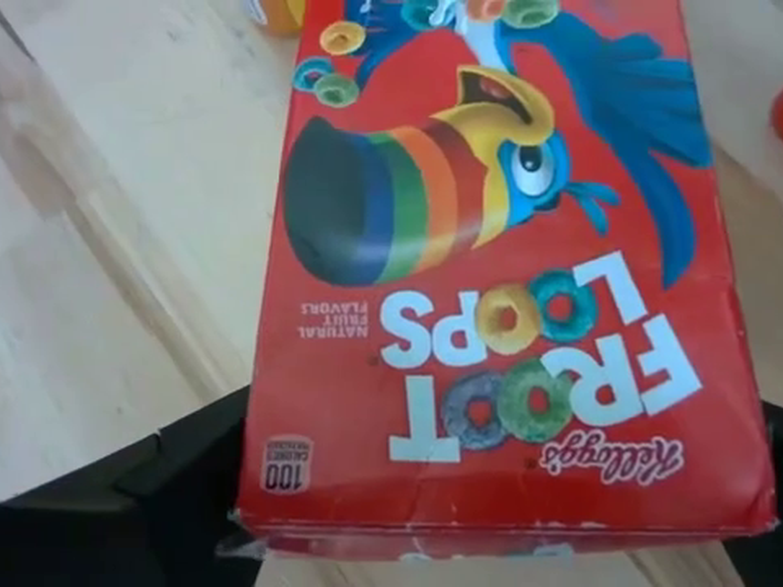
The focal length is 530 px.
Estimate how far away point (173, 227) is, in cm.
14.0
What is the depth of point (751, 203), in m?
0.13
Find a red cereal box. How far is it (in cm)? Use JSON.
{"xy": [506, 413], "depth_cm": 6.9}
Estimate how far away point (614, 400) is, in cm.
6.9
